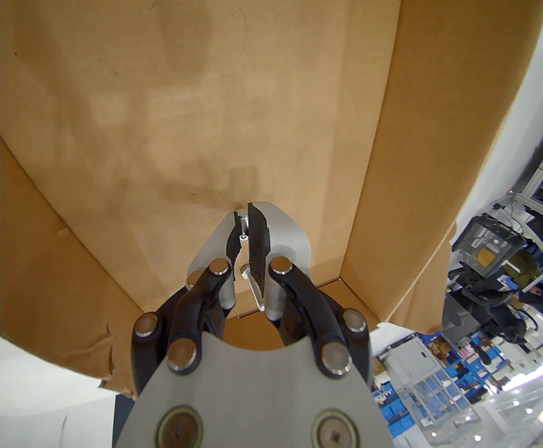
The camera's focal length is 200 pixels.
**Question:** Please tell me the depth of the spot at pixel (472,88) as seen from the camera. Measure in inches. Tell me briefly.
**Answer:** That's 3.5 inches.

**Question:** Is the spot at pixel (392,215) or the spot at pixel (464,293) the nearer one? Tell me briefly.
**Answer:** It's the spot at pixel (392,215).

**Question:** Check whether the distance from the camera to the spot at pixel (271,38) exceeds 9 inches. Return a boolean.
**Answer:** false

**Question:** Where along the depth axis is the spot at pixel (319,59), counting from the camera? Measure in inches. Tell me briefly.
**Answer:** Looks like 4.1 inches.

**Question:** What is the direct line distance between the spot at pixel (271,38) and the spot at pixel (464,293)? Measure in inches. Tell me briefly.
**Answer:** 152.4 inches

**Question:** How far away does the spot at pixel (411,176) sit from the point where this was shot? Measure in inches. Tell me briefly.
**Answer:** The camera is 5.1 inches from the spot at pixel (411,176).

